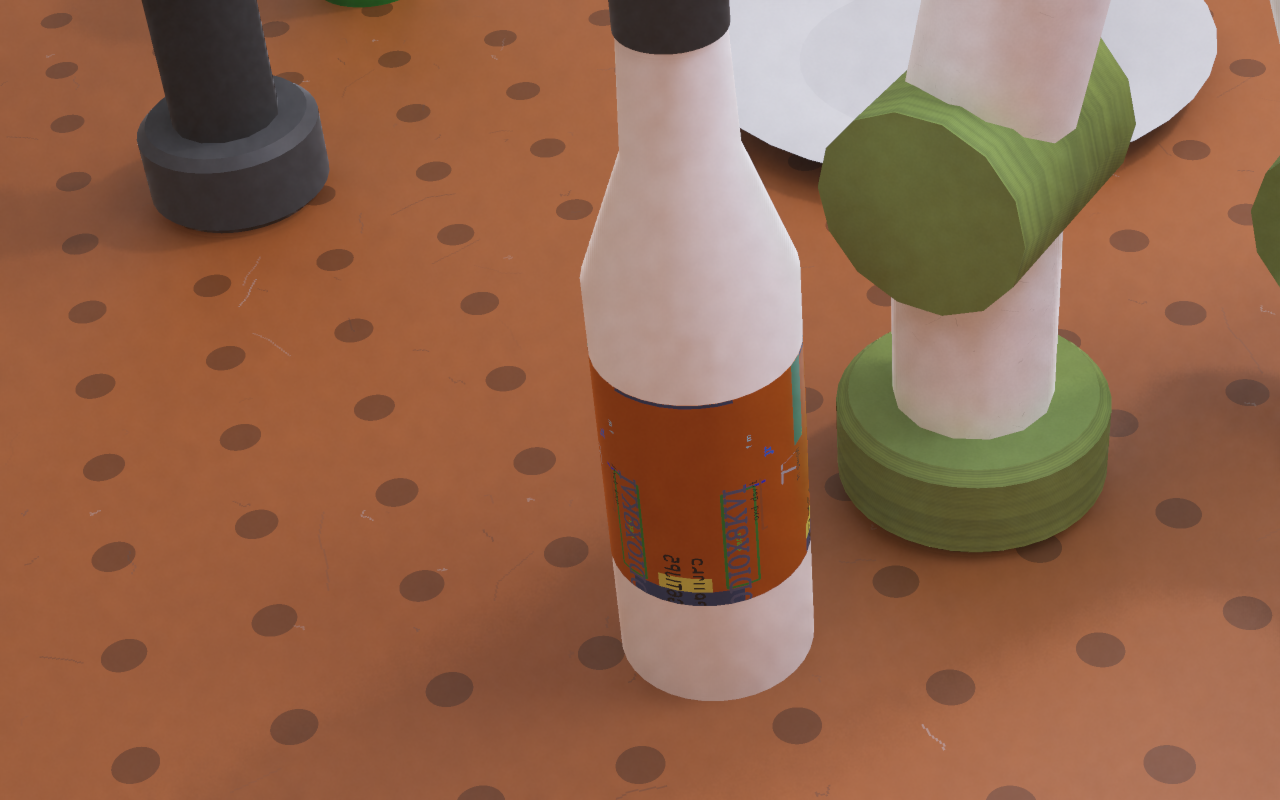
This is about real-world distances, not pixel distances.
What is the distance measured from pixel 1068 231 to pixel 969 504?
7.39 inches

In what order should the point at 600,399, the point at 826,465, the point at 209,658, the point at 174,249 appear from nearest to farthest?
the point at 600,399, the point at 209,658, the point at 826,465, the point at 174,249

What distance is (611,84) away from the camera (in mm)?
945

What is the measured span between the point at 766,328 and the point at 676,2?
3.79 inches

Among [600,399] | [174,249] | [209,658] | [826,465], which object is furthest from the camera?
[174,249]

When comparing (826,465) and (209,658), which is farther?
(826,465)

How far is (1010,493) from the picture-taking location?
683 millimetres

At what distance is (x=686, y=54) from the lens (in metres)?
0.541

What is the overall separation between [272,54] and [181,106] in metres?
0.135

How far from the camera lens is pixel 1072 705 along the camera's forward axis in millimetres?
650

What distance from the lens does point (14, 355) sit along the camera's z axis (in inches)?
32.51

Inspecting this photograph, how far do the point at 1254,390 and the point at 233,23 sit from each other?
1.312ft

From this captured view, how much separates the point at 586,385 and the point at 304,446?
10.2 cm

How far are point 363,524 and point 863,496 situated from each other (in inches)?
6.57

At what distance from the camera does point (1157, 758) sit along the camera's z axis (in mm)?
632

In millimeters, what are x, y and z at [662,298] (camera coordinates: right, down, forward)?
(6, -26, 573)

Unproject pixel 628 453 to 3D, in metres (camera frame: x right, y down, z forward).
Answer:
(-0.003, 0.015, 0.611)

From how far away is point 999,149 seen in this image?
0.612 m

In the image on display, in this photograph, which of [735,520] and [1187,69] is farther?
[1187,69]

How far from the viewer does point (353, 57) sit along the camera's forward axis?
97.9 cm

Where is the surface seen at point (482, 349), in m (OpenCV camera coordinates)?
(-0.058, -0.018, 0.806)

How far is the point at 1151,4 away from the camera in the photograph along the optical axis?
0.939 meters

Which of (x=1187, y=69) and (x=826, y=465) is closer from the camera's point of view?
(x=826, y=465)
